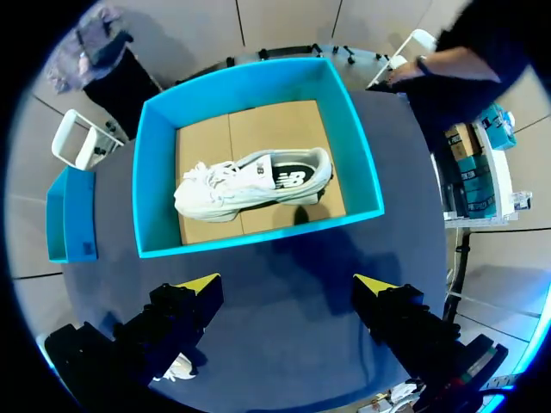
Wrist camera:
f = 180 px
Question: Tell me how far into the scene the teal shoebox @ (155, 172) sits, measured from the camera. In cm, please. Round it.
Answer: 27

Question: If you measured from the camera, would pixel (257, 169) or pixel (176, 162) be closer?
Answer: pixel (257, 169)

Question: What distance separates pixel (193, 145) from the camera? In cm, please. Round it.
Answer: 36

Question: What's the as-the-crow-flies distance from the teal shoebox @ (155, 172) to pixel (273, 330)? In cm, please. Round it.
Answer: 41

Question: camera to pixel (273, 330) distance pls
In cm, please. Round it.
Answer: 34

Question: please estimate depth for pixel (211, 201)
In cm, please. Round it.
Answer: 28

Question: What depth does the camera see pixel (389, 234) at? In cm, please. Round it.
Answer: 36

Question: For the log: distance between pixel (211, 201) and pixel (176, 162)? In cm, please. Round it.
Answer: 19

